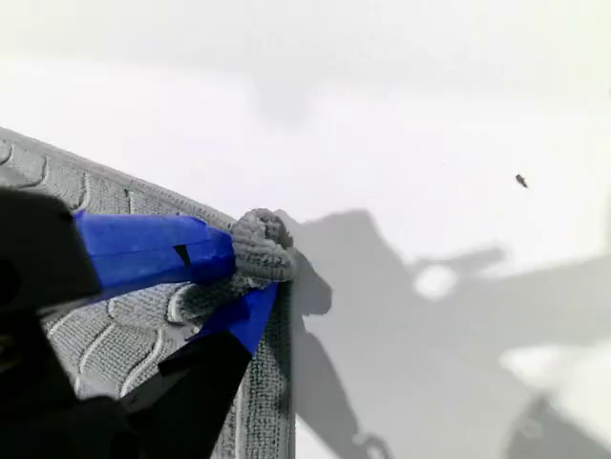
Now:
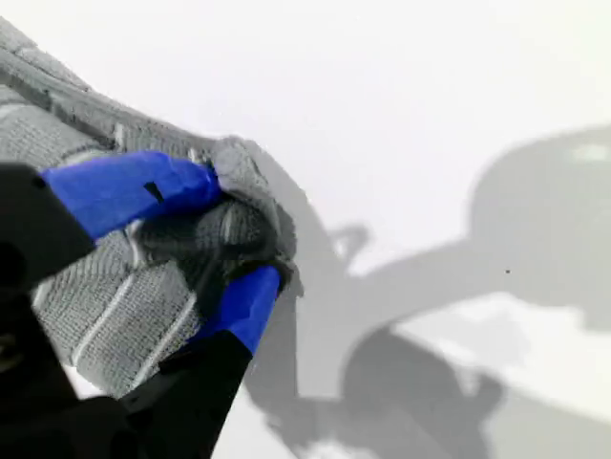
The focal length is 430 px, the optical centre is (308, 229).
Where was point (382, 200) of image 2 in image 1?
out of view
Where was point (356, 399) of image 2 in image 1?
out of view
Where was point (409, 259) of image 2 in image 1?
out of view
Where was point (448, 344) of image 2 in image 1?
out of view
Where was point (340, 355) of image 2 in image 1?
out of view
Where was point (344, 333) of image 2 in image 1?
out of view
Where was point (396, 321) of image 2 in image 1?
out of view
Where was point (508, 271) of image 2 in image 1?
out of view
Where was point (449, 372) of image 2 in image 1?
out of view
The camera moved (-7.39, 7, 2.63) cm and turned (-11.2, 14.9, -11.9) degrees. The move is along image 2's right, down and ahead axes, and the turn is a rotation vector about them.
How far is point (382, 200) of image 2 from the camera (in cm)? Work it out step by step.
Same point in image 1: out of view, so can't triangulate
Estimated depth ≈ 14.4 cm
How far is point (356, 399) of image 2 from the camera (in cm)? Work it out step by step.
Same point in image 1: out of view, so can't triangulate
Estimated depth ≈ 17.6 cm
